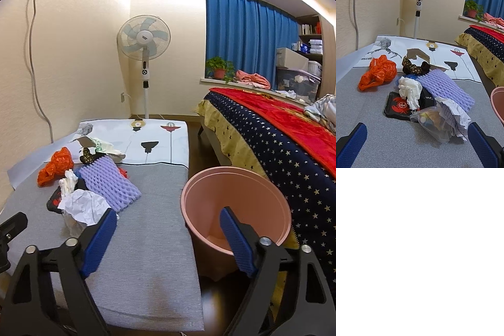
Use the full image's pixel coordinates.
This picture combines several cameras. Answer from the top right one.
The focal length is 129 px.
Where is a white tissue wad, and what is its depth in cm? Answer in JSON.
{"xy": [409, 89], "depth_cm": 26.3}
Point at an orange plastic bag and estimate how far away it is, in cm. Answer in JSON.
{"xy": [378, 72], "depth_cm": 30.0}
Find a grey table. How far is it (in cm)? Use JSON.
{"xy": [380, 151], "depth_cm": 19.0}
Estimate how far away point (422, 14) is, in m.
1.442
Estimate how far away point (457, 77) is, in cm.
42.8
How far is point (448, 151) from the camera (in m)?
0.205
